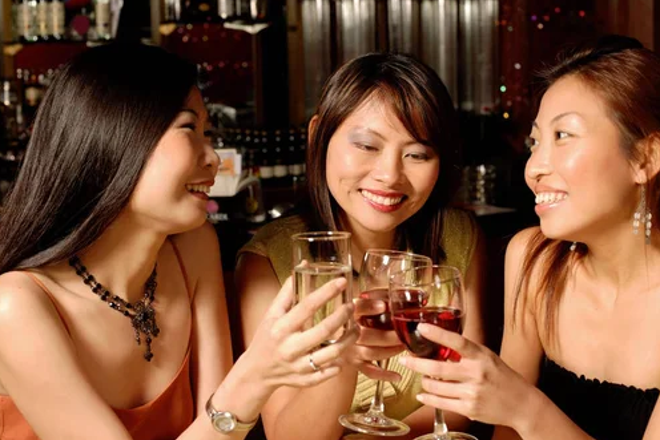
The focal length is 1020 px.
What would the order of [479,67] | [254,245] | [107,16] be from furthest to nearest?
[479,67]
[107,16]
[254,245]

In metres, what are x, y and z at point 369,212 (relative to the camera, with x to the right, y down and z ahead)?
(0.09, -0.02, 2.29)

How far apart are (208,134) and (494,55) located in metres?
4.87

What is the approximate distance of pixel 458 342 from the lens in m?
1.59

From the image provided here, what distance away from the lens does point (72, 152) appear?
1922 mm

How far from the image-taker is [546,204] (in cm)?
203

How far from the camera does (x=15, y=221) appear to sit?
196 centimetres

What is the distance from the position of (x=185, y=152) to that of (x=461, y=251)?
0.86 metres

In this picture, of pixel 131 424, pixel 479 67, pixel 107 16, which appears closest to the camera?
pixel 131 424

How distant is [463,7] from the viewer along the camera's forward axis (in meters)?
6.54

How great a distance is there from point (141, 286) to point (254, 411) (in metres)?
0.56

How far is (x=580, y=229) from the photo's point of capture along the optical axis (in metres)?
2.01

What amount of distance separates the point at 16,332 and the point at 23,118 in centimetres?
385

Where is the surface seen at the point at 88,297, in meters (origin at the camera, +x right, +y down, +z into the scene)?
(-0.48, 0.15, 2.04)

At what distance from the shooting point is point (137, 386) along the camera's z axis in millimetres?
2105

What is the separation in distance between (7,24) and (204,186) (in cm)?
377

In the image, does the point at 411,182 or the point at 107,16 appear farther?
the point at 107,16

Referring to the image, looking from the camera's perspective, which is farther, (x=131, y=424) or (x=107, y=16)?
(x=107, y=16)

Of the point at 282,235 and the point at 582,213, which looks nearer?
the point at 582,213

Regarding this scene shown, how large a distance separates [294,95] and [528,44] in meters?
1.61

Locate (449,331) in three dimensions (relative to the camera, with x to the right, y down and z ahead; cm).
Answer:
(19, 17, 161)

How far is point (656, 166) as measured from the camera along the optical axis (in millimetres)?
2035

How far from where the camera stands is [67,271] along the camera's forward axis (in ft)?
6.65
